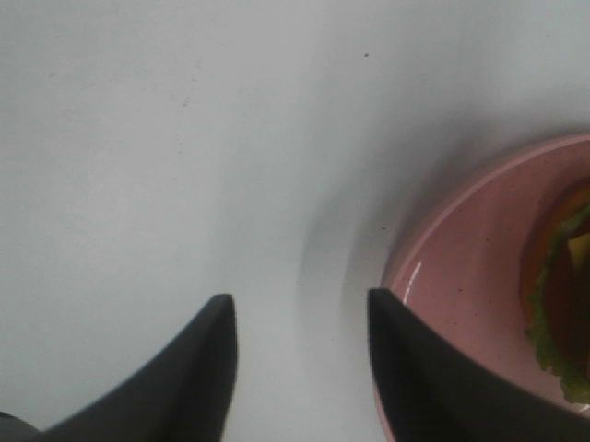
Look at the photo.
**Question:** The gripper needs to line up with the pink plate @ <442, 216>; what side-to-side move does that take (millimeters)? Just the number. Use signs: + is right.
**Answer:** 73

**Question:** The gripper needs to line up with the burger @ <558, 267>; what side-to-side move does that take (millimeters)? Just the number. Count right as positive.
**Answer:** 124

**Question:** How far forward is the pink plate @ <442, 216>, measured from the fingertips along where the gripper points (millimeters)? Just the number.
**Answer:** 104

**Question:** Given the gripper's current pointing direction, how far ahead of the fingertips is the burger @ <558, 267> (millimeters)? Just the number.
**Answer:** 89

